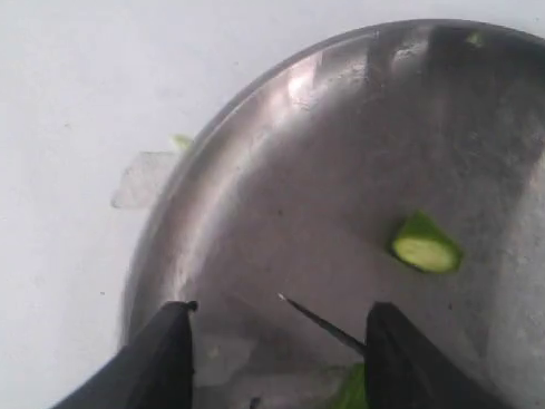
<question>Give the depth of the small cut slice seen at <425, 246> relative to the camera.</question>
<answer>190 millimeters</answer>
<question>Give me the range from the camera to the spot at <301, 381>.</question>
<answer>190 millimeters</answer>
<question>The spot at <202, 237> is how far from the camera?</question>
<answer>190 millimeters</answer>
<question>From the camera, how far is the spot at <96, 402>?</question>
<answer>78 millimeters</answer>
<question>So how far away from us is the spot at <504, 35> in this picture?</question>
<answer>221 millimeters</answer>
